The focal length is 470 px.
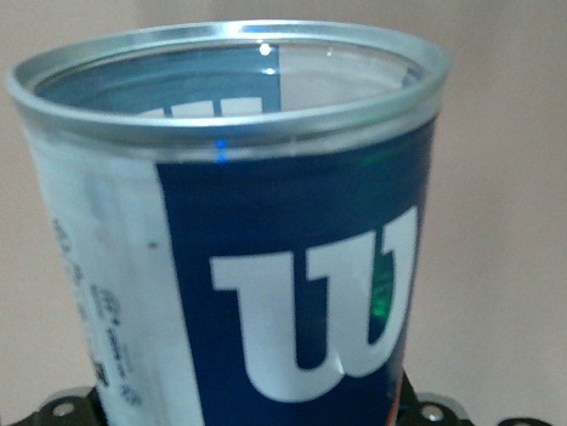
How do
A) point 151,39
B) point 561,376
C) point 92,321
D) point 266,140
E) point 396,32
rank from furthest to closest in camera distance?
1. point 561,376
2. point 396,32
3. point 151,39
4. point 92,321
5. point 266,140

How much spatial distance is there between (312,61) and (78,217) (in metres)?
0.118

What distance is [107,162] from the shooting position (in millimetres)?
68

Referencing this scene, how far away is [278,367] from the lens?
7.9cm

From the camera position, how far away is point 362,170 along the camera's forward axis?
0.070 meters

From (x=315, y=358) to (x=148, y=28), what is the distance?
0.515 feet

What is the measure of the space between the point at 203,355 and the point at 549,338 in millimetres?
215

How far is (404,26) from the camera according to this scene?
187 millimetres

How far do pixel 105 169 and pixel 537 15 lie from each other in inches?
7.37

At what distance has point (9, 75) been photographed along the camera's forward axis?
18.4 centimetres

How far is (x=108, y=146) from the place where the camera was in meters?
0.067

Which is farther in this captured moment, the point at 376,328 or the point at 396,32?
the point at 396,32

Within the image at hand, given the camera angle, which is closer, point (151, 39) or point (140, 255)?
point (140, 255)

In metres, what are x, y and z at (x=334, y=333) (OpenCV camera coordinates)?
(0.009, 0.020, 0.079)

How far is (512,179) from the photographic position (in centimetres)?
20.6

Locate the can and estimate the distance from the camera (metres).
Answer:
(265,266), 0.072 metres

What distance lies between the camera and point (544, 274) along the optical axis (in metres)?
0.221

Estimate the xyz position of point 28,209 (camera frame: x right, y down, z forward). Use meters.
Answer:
(-0.119, -0.002, 0.221)
